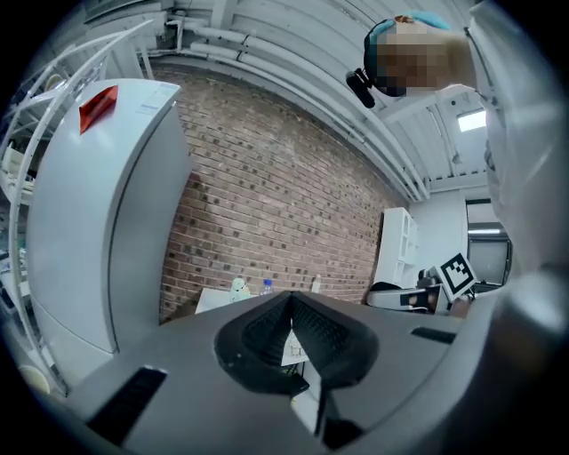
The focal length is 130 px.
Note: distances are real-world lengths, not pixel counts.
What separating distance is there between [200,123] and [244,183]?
581mm

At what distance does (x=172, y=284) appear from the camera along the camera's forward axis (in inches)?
26.71

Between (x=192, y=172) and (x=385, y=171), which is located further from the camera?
(x=385, y=171)

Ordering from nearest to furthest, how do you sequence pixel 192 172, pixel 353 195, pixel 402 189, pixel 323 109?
pixel 192 172 < pixel 323 109 < pixel 353 195 < pixel 402 189

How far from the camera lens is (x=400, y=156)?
1280mm

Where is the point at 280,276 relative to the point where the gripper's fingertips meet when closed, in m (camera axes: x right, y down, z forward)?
(-0.050, 0.326, 0.890)

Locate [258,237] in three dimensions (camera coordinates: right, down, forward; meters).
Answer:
(-0.195, 0.071, 0.930)

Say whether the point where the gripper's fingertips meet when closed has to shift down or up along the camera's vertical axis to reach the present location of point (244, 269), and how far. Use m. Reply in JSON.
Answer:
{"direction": "down", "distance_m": 0.238}

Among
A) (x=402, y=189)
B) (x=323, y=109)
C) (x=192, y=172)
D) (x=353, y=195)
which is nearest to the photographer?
(x=192, y=172)

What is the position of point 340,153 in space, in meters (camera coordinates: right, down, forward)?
(0.605, -0.822, 1.310)

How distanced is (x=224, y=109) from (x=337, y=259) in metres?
1.652

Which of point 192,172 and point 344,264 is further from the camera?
point 344,264

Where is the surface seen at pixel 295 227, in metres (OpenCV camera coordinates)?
(0.076, 0.002, 1.056)

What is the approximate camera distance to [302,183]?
1090mm

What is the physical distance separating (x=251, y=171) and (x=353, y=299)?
170.2cm

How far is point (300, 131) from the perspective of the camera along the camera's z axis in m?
1.094

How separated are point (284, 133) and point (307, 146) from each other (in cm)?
24.0

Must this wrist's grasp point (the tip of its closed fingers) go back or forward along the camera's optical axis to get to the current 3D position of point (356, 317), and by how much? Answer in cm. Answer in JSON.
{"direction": "back", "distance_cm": 5.1}

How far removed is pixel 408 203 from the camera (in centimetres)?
221.6

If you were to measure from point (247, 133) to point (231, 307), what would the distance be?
1.156 m

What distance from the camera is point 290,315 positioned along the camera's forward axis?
106mm

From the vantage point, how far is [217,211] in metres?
0.815

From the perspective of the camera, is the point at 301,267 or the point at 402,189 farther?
the point at 402,189

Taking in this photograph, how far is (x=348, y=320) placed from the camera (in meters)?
0.058

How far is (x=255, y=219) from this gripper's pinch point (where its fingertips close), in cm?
85.0

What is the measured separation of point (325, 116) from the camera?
1184 millimetres

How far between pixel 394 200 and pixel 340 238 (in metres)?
1.493
